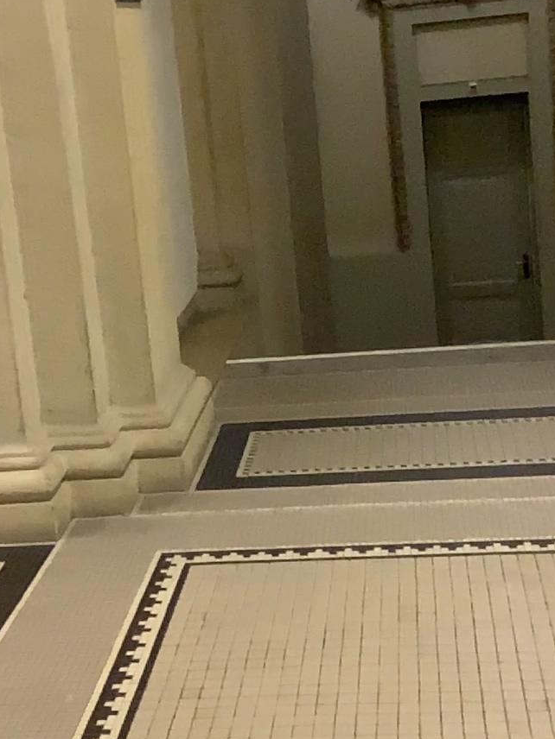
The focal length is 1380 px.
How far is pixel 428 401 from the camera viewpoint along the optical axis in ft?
16.5

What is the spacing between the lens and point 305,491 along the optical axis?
4358 mm

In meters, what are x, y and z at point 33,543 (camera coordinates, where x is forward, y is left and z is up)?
(4.12, 0.73, -0.52)

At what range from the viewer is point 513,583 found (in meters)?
3.60

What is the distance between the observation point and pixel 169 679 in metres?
3.21

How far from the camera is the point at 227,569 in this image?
384cm

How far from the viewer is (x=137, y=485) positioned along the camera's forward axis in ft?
14.6

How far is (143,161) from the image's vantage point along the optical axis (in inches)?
184

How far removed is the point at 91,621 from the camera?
11.7 feet

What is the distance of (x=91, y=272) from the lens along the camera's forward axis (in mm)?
4392
